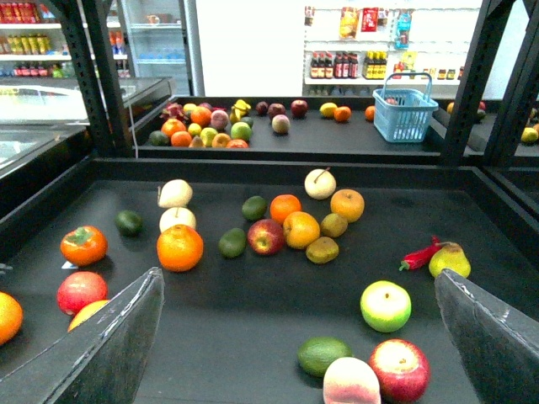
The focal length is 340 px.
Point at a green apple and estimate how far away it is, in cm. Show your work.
Pixel: (384, 303)
Edges: (374, 328), (396, 284)
Size in pixels = √((396 - 374)² + (328 - 284)²) = 49 px
Actual size ≈ 8.4 cm
Distance from the camera = focal length · actual size / size in pixels = 340 · 8.4 / 49 = 58.3 cm
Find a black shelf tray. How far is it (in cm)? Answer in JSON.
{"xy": [238, 316], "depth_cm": 61.4}
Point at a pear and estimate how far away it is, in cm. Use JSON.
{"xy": [451, 258], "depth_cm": 65.2}
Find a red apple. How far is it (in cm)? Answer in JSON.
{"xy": [399, 364], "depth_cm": 46.3}
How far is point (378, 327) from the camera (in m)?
0.569
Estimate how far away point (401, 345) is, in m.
0.487
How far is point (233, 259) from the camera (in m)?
0.747
